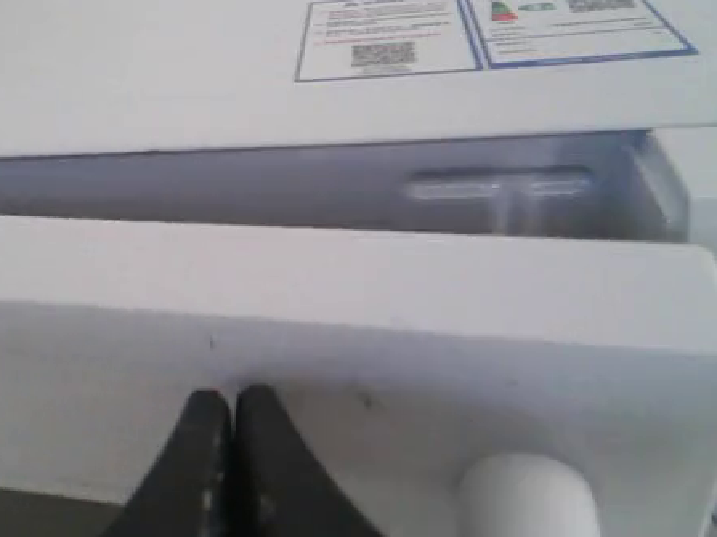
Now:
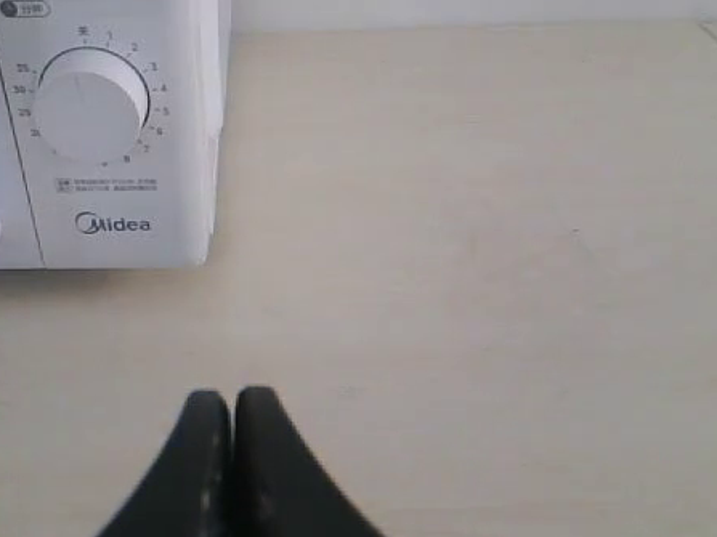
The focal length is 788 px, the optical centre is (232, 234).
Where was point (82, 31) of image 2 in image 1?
out of view
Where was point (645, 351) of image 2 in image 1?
out of view
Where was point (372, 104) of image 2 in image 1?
out of view
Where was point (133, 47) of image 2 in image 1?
out of view
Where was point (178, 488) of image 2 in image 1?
on the gripper
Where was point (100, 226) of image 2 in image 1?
out of view
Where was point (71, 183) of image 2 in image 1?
out of view
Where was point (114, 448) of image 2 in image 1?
out of view
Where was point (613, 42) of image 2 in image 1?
out of view
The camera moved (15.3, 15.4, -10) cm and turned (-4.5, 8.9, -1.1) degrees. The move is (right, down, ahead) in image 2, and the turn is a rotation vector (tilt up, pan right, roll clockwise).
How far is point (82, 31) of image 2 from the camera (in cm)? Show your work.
Same point in image 1: out of view, so can't triangulate
Depth by eye ≈ 31.0 cm
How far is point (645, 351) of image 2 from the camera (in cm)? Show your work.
Same point in image 1: out of view, so can't triangulate
Depth by eye ≈ 34.5 cm
